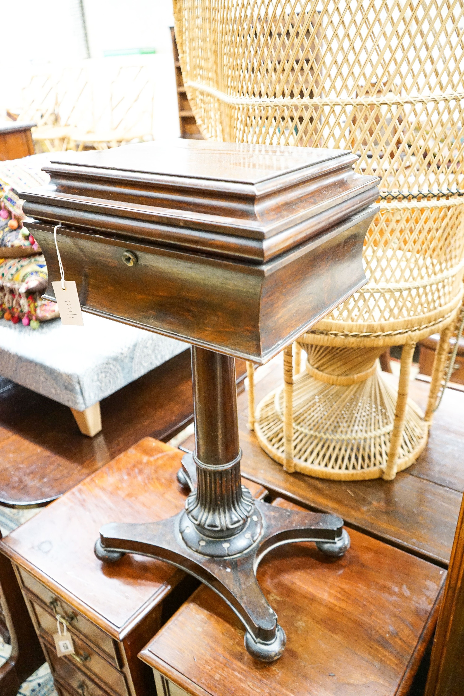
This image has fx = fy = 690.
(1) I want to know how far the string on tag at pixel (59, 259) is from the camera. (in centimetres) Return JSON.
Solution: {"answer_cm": 97.2}
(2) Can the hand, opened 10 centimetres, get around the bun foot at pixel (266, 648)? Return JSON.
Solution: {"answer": true}
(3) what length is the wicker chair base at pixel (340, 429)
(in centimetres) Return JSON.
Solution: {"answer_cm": 41.6}
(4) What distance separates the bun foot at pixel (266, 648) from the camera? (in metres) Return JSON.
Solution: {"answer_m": 1.058}
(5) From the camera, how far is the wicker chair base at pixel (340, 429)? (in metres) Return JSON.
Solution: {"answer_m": 1.647}
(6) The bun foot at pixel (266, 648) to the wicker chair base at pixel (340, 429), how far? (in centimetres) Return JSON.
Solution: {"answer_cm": 67.8}
